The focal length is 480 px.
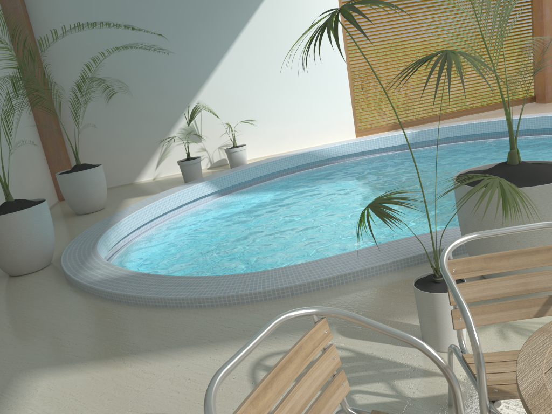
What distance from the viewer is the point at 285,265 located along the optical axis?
14.6 ft

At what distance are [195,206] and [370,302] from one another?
4.84 metres

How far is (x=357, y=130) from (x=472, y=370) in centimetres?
845

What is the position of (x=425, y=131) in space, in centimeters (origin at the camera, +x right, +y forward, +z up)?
(273, 874, 138)

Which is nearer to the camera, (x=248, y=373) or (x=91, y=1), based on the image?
(x=248, y=373)

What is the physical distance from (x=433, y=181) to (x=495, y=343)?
434 centimetres

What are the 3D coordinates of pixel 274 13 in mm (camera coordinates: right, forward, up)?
(-35, 8753, 3548)

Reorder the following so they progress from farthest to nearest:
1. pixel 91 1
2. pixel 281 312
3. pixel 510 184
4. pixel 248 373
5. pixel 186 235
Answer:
pixel 91 1 > pixel 186 235 > pixel 281 312 > pixel 248 373 > pixel 510 184

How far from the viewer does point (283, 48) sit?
8929 millimetres

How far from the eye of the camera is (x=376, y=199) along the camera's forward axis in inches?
96.7

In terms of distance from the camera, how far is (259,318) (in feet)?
9.77

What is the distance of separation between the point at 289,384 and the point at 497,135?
8.40 m

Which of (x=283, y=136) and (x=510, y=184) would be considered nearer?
(x=510, y=184)

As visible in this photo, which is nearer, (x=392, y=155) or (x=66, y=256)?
(x=66, y=256)

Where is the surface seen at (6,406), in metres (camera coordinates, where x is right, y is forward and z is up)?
(-1.42, 2.52, -1.05)

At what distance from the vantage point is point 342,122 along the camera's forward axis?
31.0ft

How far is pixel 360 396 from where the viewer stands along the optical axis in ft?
6.95

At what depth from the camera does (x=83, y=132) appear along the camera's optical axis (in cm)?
862

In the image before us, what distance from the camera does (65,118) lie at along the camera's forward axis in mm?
8510

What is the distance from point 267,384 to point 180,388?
1.35 m

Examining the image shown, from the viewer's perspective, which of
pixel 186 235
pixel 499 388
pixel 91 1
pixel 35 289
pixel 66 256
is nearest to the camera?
pixel 499 388

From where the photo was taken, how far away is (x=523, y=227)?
1.76 metres

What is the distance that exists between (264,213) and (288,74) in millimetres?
3780
